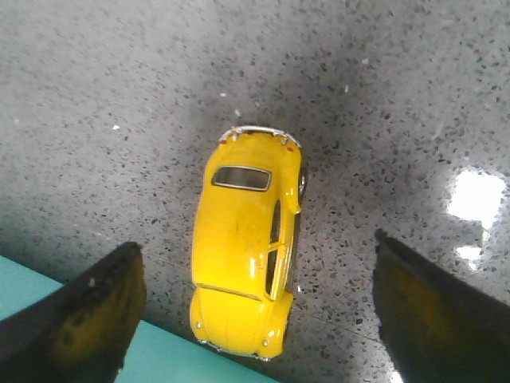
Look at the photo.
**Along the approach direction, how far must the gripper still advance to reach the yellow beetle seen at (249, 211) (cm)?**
4.0 cm

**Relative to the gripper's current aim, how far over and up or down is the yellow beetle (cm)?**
left 0.2 cm, then up 0.5 cm

